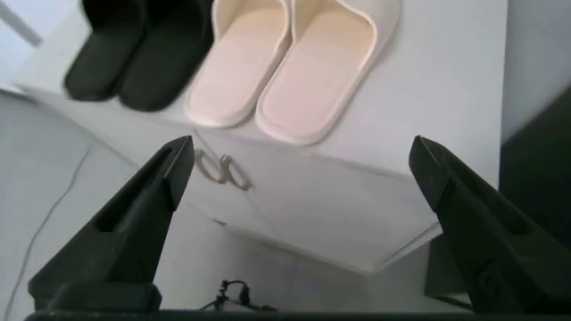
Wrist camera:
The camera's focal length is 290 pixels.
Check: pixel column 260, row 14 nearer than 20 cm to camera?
No.
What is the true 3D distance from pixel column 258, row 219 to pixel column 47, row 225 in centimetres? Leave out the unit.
101.8
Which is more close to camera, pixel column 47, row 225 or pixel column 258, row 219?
pixel column 258, row 219
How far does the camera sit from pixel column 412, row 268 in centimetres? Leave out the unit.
92.5
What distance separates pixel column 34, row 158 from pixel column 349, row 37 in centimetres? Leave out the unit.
158.1
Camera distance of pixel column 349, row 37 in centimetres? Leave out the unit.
33.0
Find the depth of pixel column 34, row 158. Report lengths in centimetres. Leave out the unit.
133.1
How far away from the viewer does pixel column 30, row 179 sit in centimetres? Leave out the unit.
129.0
